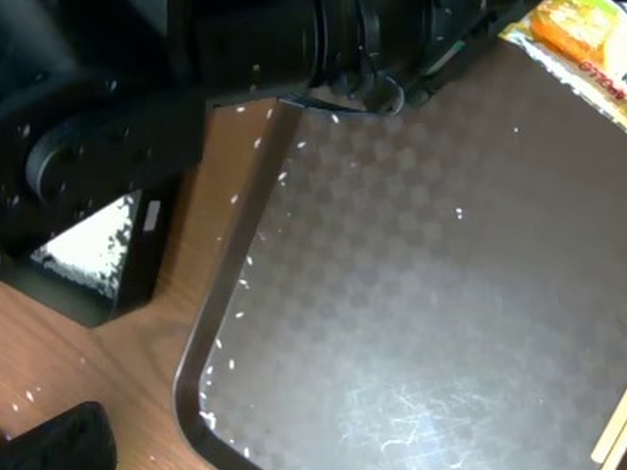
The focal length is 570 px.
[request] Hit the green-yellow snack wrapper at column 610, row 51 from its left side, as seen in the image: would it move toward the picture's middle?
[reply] No
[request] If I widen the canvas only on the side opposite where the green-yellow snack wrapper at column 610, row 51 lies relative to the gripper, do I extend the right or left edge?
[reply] Left
